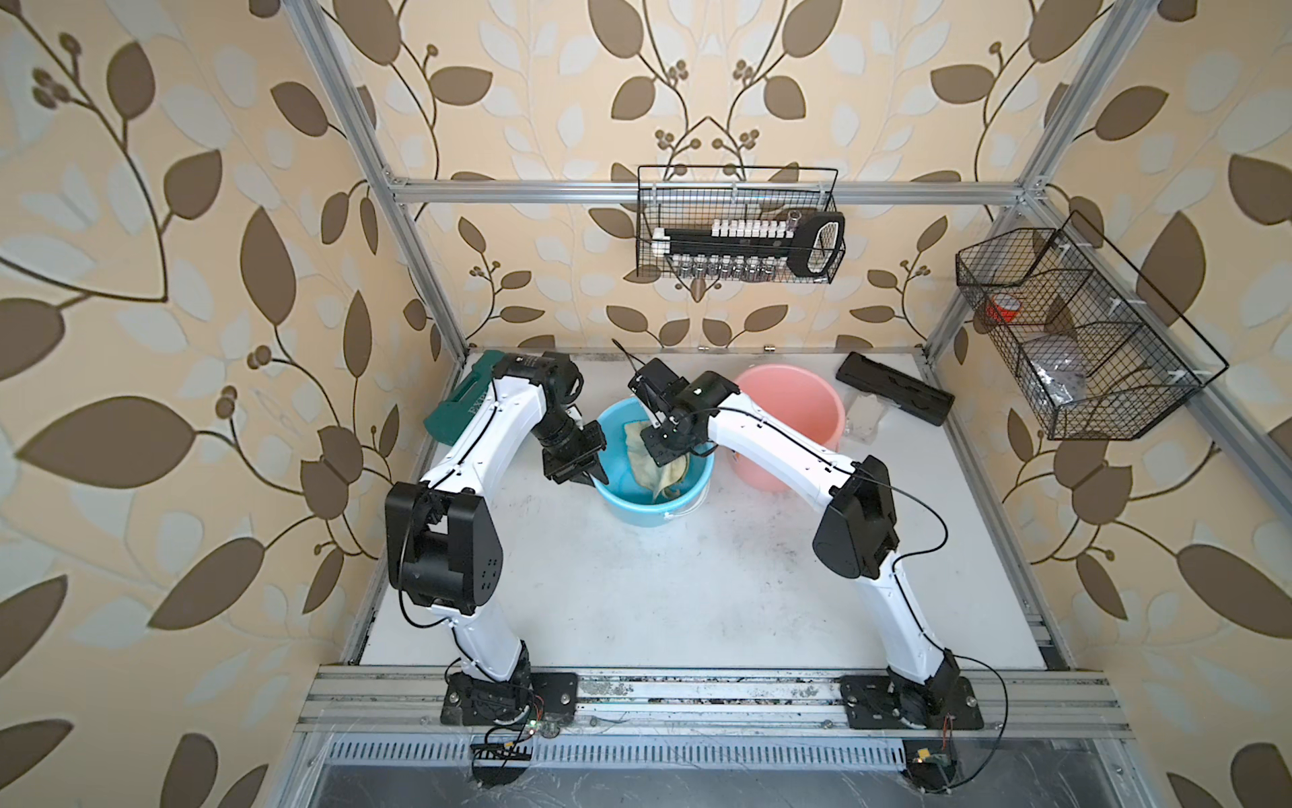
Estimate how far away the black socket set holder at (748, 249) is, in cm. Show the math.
Edge pixels: (748, 219), (748, 279)
Actual span ≈ 10.7 cm
Span in pixels = 279 - 219 = 60 px
Focal length ≈ 500 px
Depth = focal length * actual span / span in pixels = 500 * 10.7 / 60 = 89.2 cm
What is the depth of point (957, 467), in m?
1.026
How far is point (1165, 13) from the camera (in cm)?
70.2
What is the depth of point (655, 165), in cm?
90.6
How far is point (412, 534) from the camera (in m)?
0.469
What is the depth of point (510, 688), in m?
0.644
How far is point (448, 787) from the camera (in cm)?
69.0
